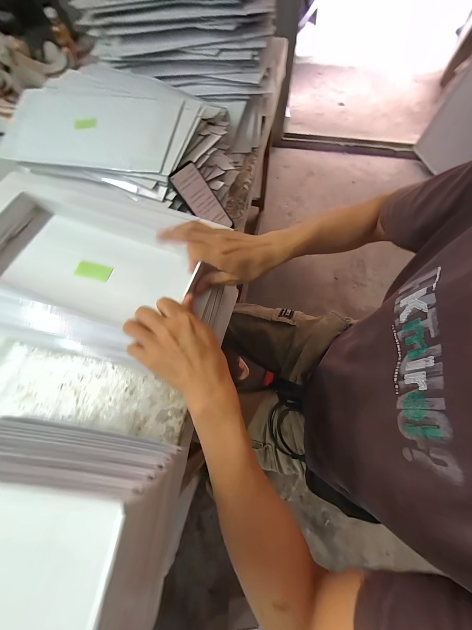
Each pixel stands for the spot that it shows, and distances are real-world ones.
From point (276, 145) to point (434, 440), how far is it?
6.462ft

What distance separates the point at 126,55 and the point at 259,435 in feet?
3.258

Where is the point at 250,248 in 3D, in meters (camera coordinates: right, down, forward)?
(0.021, -0.095, 0.310)

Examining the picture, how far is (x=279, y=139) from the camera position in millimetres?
1547

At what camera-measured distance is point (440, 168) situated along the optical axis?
48.27 inches

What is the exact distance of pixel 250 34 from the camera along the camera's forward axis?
0.508 m

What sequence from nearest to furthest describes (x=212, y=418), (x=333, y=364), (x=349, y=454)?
(x=212, y=418), (x=349, y=454), (x=333, y=364)

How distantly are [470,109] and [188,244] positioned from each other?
160.1 centimetres

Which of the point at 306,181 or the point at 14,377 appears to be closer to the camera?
the point at 14,377

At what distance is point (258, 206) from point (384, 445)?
1401 millimetres

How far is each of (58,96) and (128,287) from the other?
0.586 m

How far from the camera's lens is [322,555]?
765mm

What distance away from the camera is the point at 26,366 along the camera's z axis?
1.320 feet

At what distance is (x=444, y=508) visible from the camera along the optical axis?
153 mm

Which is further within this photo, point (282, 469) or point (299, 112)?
point (299, 112)

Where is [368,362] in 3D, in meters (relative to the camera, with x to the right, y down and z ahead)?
(0.174, 0.062, 0.285)

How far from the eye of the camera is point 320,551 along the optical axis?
77.7 centimetres

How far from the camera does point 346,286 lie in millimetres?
1242

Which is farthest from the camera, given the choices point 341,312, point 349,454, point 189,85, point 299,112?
point 299,112

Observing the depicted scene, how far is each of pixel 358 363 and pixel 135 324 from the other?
30.2 centimetres

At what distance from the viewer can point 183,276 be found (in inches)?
12.96

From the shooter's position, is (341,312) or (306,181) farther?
(306,181)

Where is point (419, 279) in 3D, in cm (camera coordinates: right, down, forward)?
(20.6, -4.0, 24.3)
